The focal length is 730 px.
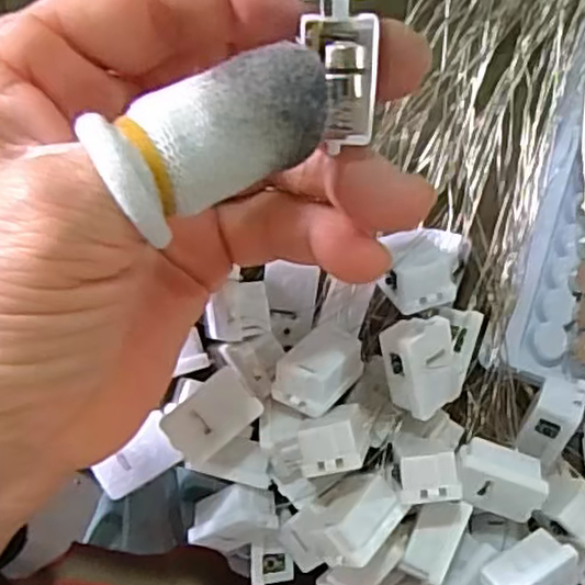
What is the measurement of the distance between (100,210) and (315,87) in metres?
0.047

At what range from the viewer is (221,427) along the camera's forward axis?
0.668ft

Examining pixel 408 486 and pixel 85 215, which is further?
pixel 408 486

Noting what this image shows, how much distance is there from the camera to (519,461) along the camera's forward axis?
0.680ft

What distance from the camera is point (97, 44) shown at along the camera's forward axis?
16.4 cm

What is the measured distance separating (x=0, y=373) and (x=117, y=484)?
0.083 m

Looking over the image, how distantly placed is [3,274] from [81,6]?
6.2 cm

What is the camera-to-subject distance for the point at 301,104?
14.6cm

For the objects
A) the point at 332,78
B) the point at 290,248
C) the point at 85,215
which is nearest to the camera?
the point at 85,215

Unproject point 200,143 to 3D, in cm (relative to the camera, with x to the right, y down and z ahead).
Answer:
(-1.7, -2.6, 13.9)

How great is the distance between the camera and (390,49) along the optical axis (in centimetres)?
16.9

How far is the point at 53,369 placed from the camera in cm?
14.3

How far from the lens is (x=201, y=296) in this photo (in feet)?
0.639

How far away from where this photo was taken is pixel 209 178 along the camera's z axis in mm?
143

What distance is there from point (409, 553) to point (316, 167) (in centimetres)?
11.2

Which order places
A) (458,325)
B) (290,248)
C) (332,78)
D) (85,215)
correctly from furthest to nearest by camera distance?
(458,325) > (290,248) > (332,78) > (85,215)

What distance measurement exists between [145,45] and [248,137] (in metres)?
0.042

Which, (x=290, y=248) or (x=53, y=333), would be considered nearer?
(x=53, y=333)

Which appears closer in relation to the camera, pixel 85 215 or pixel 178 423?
pixel 85 215

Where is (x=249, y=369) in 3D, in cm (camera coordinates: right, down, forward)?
(-1.2, 2.3, 21.1)

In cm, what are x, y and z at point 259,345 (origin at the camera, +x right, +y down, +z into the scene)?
(-1.0, 1.6, 21.1)

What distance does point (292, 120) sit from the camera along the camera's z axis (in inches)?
5.77
